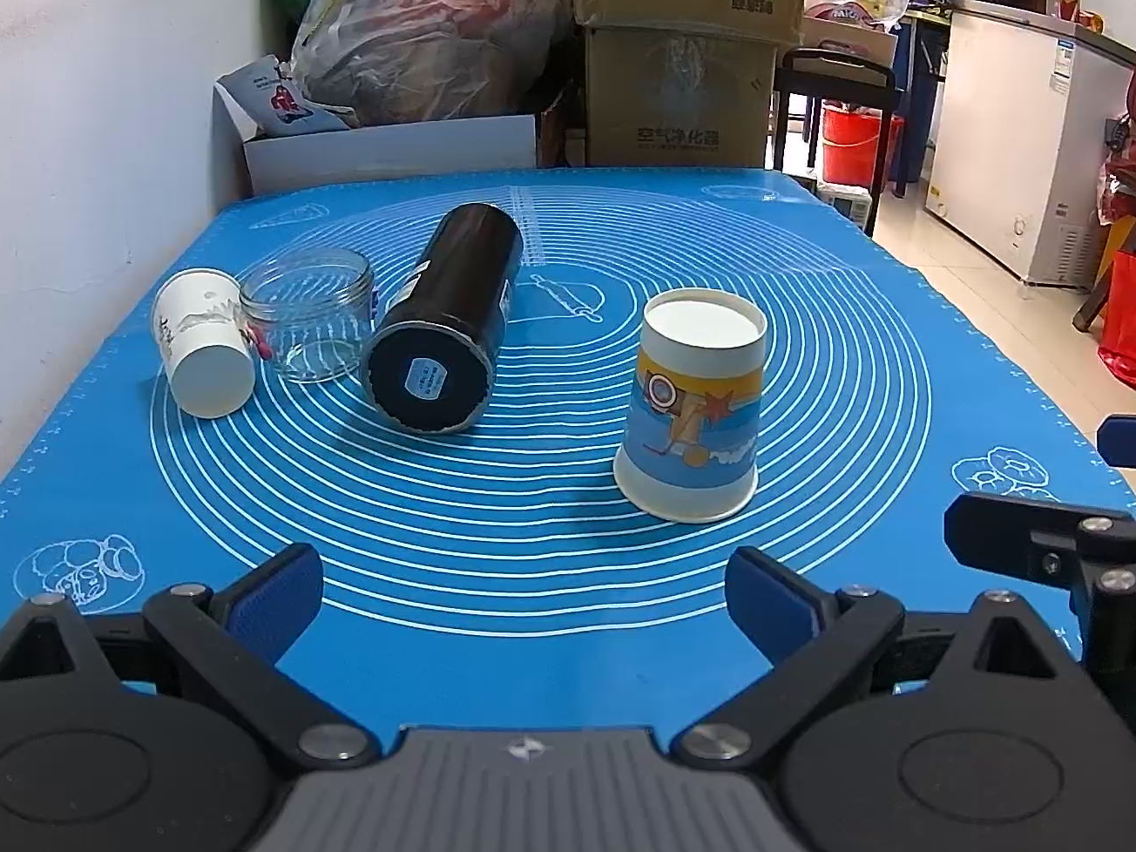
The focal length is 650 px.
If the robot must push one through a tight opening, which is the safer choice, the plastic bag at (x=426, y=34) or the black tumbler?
the black tumbler
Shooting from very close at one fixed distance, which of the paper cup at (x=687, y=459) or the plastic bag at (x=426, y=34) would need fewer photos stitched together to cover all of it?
the paper cup
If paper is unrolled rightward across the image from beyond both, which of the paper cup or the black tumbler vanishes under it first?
the black tumbler
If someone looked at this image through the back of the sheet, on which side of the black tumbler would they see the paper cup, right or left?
left
